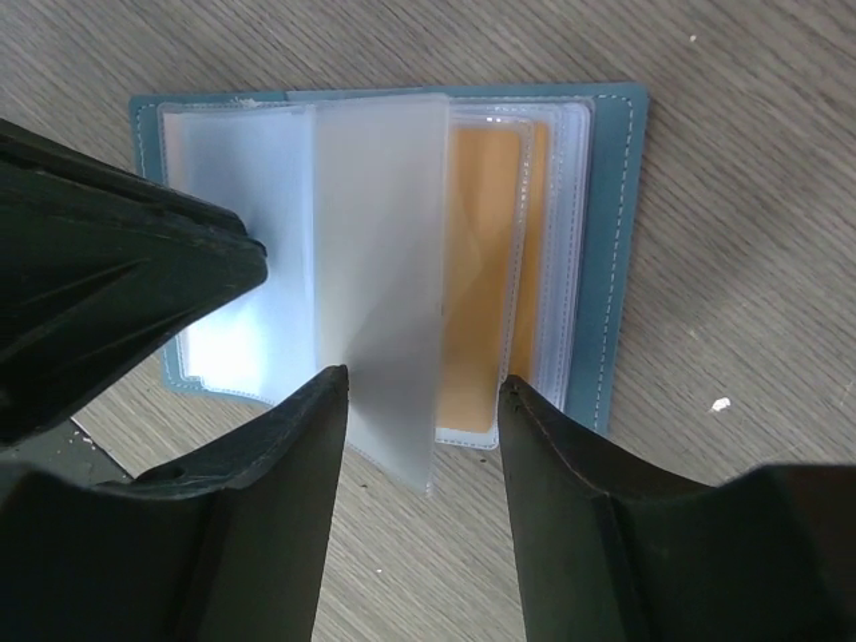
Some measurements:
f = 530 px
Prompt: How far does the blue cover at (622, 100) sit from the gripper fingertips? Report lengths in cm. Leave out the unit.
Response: 9.1

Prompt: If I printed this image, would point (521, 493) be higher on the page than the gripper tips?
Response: no

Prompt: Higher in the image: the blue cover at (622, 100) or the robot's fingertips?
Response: the blue cover at (622, 100)

